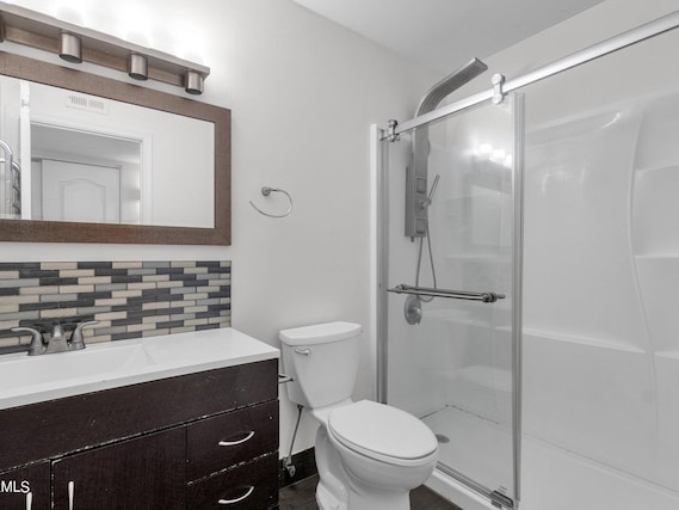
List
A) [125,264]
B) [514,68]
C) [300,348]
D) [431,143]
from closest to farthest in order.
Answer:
[125,264] < [300,348] < [431,143] < [514,68]

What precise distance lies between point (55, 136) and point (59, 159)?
0.08m

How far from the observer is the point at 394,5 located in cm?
195

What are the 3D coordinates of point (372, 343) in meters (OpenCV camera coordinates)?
(0.21, 0.56, 2.33)

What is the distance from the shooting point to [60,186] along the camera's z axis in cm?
131

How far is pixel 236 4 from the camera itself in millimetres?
1713

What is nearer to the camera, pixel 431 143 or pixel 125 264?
pixel 125 264

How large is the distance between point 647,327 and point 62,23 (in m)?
2.79

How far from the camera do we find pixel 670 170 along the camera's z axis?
1808 millimetres

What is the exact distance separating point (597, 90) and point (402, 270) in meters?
1.44

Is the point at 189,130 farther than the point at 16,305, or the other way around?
the point at 189,130

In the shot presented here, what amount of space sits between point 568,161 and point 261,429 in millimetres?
2136

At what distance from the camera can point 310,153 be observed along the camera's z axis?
200 centimetres

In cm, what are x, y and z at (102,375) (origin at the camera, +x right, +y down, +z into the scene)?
(-68, 34, 102)

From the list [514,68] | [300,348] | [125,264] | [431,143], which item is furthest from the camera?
[514,68]

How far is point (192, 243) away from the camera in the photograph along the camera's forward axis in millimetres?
1586

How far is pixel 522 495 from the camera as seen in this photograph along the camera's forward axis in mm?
1838

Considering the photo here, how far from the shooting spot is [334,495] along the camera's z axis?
1.65 metres

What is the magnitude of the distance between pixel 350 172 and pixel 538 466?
74.4 inches

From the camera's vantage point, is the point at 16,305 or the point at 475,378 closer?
the point at 16,305

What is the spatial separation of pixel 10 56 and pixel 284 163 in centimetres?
109

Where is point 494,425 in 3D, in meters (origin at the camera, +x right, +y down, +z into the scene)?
(0.73, 0.81, 1.77)

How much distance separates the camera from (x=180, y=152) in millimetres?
1568
